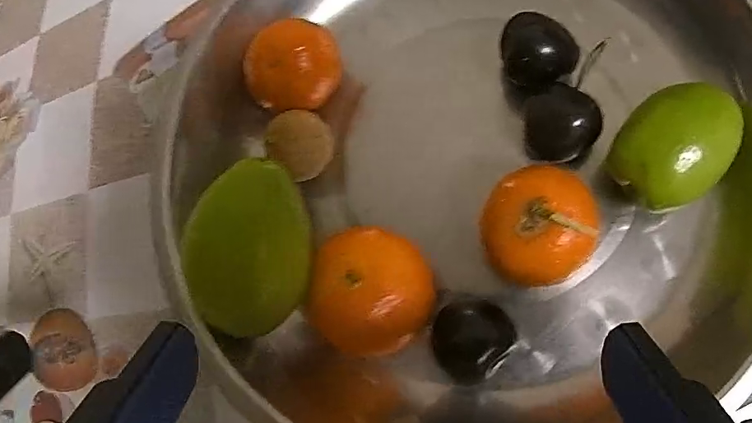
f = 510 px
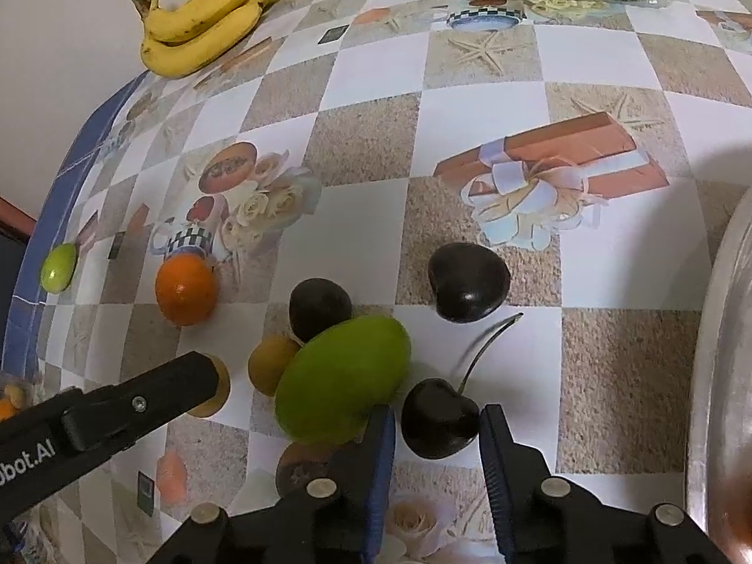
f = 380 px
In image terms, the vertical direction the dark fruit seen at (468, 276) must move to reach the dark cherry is down.
